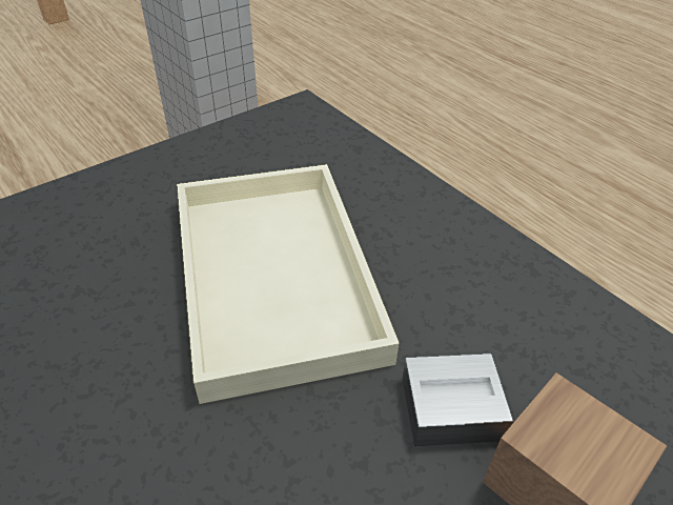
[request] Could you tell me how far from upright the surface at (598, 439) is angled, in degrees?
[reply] 90 deg.
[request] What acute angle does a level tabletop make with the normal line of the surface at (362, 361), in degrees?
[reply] 0 deg.
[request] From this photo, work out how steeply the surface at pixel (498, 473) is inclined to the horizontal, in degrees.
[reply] 90 deg.
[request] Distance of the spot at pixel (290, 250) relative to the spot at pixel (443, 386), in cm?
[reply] 20 centimeters.
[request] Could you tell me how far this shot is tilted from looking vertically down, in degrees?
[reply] 46 deg.
